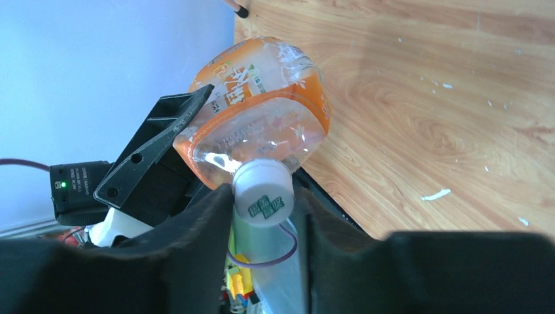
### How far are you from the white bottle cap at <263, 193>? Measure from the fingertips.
Around 17 millimeters to the white bottle cap at <263, 193>.

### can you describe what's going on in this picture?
a clear plastic bottle with orange markings and a white cap is up against a black clamp-like device, above a wood-grain surface with a few pale scraps on it. there's a pale bluish area on the left and some colourful bits near the bottom. the dark, blurry gripper fingers poke in from the bottom edge.

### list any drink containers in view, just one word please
bottle

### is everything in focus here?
no, the dark shapes along the bottom edge are really blurry and the rest is a bit soft.

